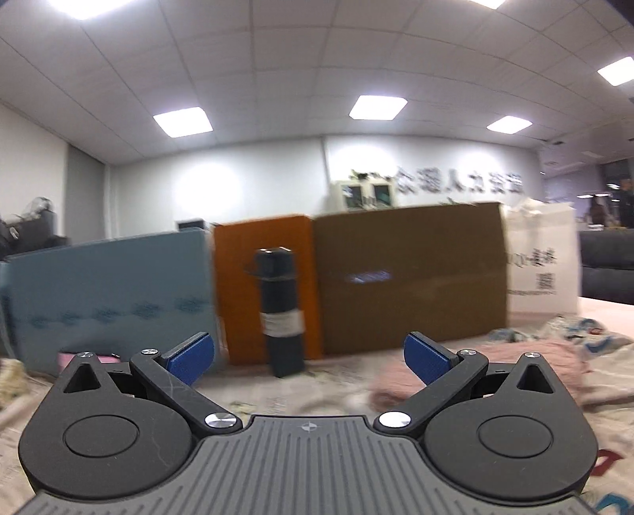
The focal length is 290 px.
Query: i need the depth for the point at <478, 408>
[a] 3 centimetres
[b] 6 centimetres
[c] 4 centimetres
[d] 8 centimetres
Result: [b]
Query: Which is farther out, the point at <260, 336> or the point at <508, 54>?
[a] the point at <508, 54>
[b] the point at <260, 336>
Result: [a]
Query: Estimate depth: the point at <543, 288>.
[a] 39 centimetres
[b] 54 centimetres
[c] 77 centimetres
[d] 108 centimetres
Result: [b]
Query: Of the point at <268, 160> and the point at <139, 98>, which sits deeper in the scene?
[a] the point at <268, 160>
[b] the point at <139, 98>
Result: [a]
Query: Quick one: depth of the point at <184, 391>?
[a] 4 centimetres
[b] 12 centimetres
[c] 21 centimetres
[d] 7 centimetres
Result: [d]
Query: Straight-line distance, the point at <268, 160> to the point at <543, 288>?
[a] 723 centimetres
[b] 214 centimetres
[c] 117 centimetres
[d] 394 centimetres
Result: [d]
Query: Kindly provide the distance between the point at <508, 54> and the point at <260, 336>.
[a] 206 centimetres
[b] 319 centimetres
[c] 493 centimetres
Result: [b]
